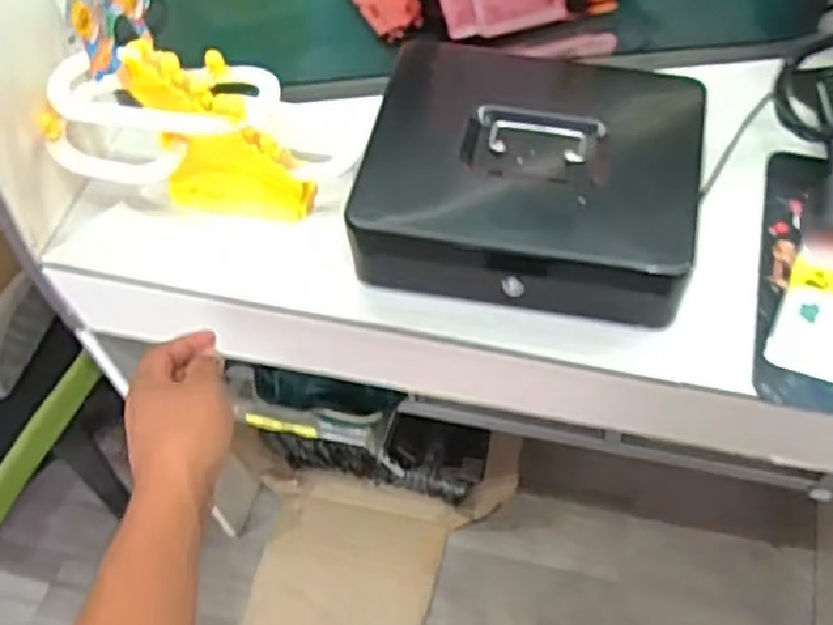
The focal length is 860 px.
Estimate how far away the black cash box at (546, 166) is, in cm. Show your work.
Opposite edges: (358, 168), (698, 221)
Physical size ≈ 31.9 cm
Apparent size = √((698 − 358)² + (221 − 168)²) = 344 px
Distance from the camera = focal length × physical size / apparent size = 860 × 31.9 / 344 = 79.8 cm
